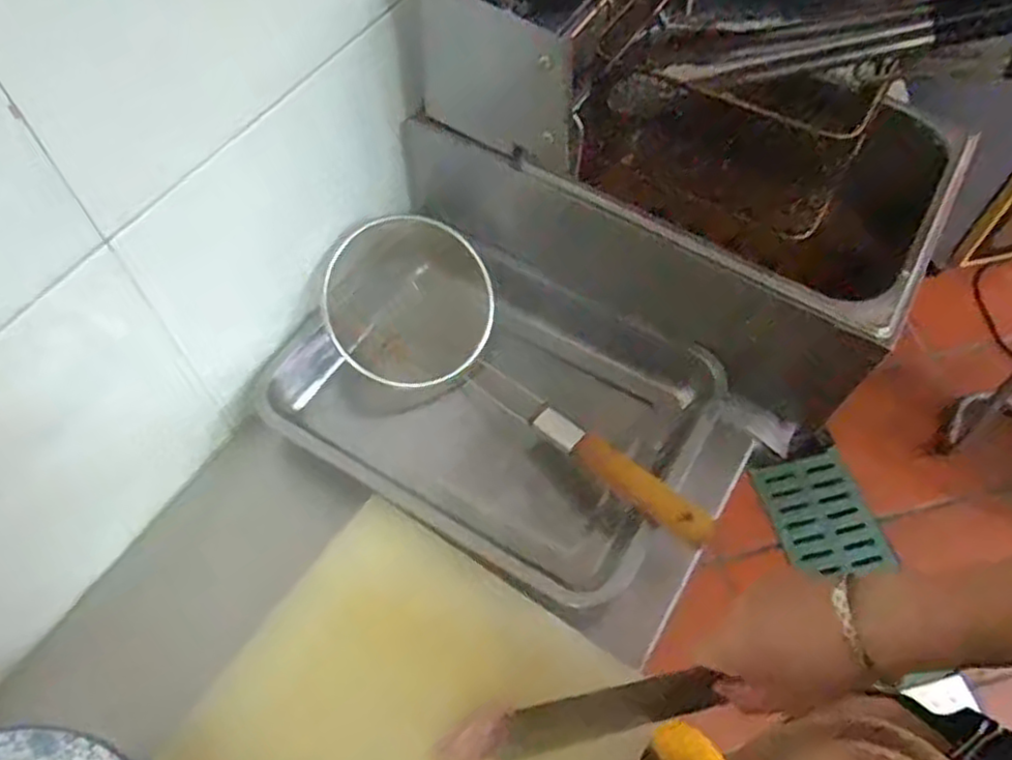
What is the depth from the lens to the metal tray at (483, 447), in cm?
65.7
